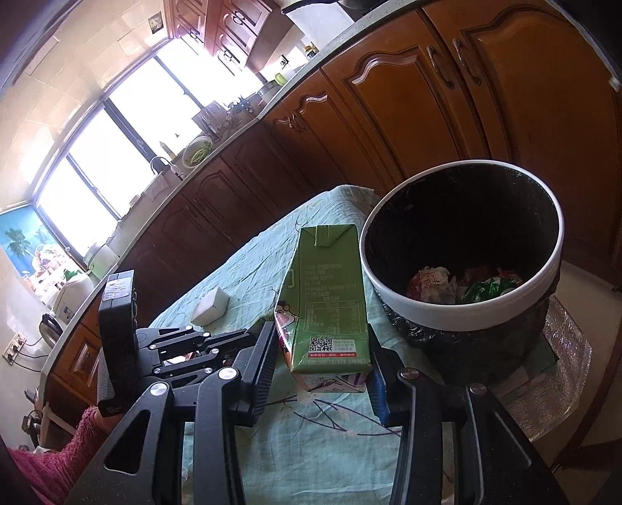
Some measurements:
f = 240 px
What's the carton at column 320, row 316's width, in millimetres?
44 millimetres
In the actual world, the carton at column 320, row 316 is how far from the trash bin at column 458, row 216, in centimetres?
24.8 centimetres
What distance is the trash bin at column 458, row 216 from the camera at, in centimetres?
25.9 centimetres
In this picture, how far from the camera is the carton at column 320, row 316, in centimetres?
10.9 centimetres
